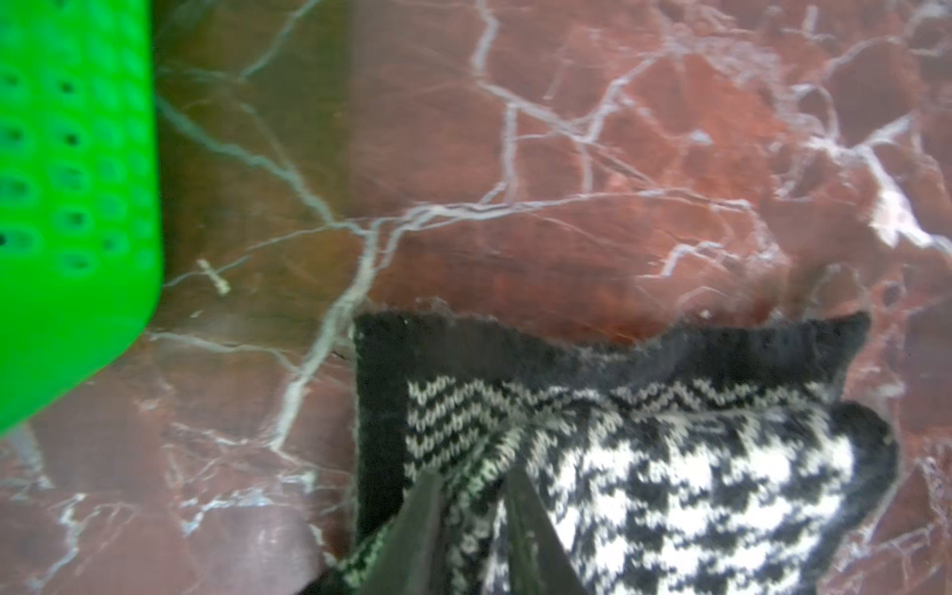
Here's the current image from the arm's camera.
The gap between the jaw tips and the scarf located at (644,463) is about 7.0cm.
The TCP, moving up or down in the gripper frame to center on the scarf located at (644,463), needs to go 2.0cm down.
